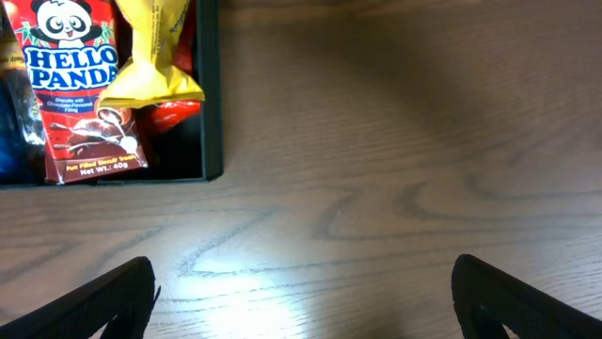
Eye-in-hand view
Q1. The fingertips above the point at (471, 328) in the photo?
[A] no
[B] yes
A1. B

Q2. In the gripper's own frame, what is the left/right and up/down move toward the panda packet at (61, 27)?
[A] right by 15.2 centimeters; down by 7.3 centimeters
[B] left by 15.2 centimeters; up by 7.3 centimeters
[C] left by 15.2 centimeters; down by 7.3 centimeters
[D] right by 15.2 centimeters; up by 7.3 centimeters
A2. B

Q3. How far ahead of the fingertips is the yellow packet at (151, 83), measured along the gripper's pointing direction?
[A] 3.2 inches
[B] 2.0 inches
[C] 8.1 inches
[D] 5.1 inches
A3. D

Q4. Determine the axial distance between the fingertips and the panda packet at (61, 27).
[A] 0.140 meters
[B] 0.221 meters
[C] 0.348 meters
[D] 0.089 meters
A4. A

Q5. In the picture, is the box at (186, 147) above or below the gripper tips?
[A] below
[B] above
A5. B

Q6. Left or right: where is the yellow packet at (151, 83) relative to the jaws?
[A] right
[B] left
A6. B

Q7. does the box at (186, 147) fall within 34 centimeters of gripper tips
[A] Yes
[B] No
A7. A

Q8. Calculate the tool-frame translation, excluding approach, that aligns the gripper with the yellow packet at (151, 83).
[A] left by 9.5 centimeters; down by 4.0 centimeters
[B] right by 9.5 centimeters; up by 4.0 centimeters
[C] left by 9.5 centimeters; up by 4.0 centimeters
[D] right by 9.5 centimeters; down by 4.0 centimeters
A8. C

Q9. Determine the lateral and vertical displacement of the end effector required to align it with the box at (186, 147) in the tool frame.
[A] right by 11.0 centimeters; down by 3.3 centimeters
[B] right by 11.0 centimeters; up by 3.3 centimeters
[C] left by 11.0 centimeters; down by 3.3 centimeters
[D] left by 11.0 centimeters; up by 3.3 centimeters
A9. C

